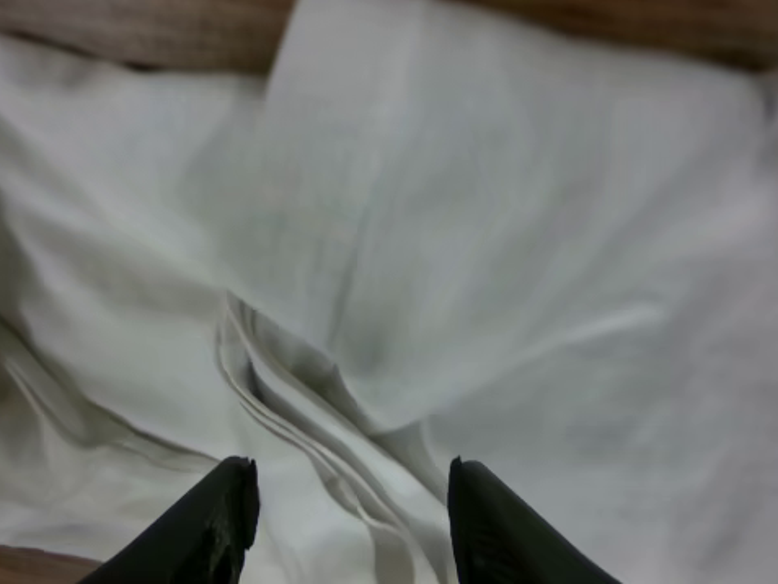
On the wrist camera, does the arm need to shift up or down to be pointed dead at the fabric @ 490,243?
up
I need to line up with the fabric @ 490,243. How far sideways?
3.2 cm to the right
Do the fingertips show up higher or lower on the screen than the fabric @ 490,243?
lower
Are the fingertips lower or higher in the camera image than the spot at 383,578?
higher
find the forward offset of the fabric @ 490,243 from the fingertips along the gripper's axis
approx. 4.5 cm
